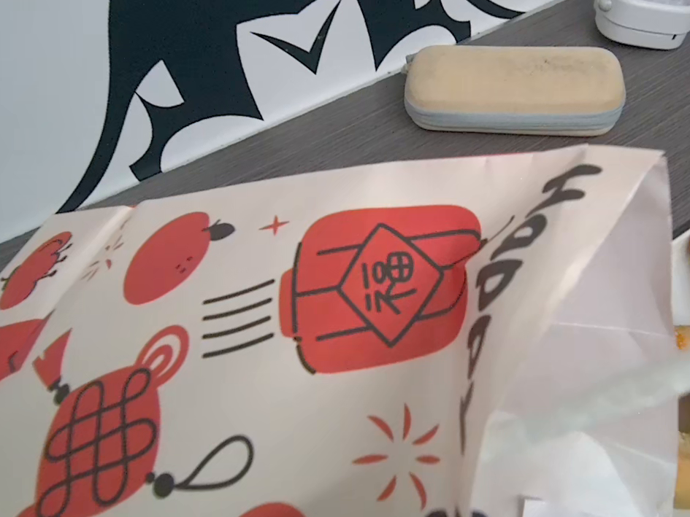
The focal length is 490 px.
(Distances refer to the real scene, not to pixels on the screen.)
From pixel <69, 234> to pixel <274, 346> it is 160 mm.
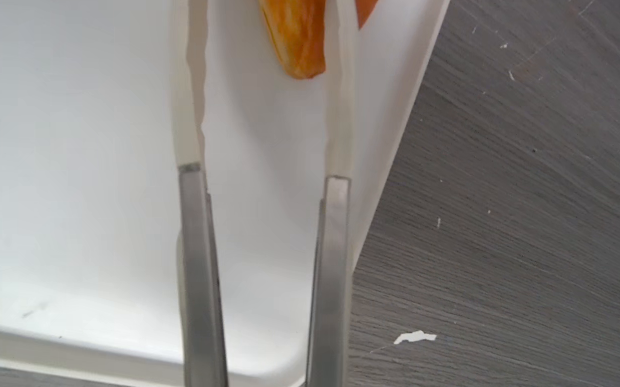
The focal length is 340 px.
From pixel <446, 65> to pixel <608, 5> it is 144 mm.
